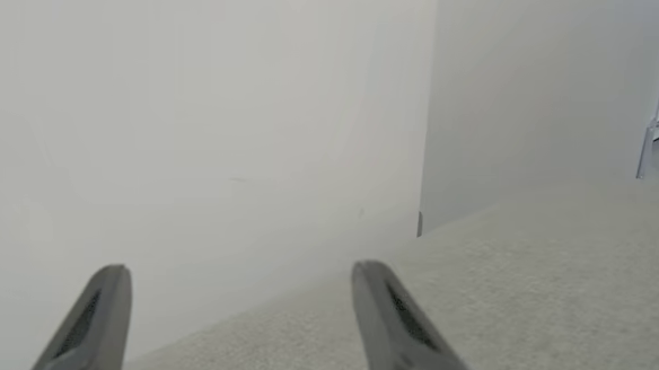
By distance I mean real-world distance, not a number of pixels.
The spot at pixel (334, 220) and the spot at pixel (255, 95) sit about 164 millimetres from each other.
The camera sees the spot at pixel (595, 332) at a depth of 261 millimetres.
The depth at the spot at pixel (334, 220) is 551 millimetres.
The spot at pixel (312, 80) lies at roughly 489 millimetres from the camera.
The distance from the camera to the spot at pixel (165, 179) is 398 millimetres.
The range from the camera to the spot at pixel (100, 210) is 364 millimetres.
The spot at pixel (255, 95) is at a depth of 444 millimetres.
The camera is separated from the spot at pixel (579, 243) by 362 millimetres.
